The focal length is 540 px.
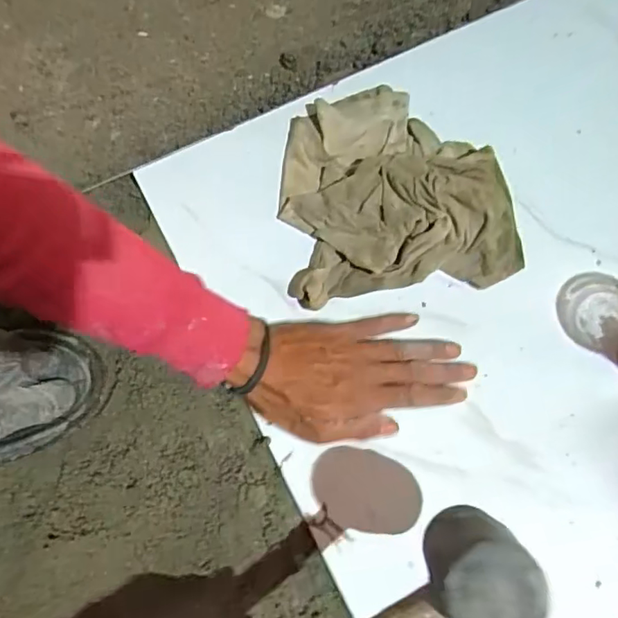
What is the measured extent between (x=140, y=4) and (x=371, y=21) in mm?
278

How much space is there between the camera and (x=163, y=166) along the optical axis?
1.765 ft

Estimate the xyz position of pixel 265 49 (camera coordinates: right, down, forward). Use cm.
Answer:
(-5.1, -30.1, 62.7)

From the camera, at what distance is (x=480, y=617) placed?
0.862 feet

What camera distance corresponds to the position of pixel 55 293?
1.039 ft

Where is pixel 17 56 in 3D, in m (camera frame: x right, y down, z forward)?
(-0.333, -0.289, 0.618)

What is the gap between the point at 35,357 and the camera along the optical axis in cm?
46.5

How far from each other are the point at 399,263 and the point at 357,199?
0.227 ft

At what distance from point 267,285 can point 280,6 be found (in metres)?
0.366

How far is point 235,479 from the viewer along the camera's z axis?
44.6 centimetres

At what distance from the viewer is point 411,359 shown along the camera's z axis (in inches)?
17.84

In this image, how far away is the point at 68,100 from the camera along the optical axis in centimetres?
60.5

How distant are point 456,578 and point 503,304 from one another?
0.277m

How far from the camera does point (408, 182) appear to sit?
18.74 inches

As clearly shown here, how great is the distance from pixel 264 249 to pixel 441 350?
0.612ft

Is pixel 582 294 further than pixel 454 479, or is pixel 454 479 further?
pixel 582 294

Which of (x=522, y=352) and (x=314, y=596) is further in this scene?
(x=522, y=352)

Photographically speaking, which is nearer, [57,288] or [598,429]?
[57,288]

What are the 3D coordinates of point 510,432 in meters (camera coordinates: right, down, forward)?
(0.168, 0.103, 0.451)

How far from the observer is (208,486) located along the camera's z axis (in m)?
0.447

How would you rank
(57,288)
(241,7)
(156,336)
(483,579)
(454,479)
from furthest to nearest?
(241,7), (454,479), (156,336), (57,288), (483,579)

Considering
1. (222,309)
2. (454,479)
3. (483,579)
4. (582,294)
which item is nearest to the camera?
(483,579)

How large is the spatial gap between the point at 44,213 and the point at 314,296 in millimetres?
228
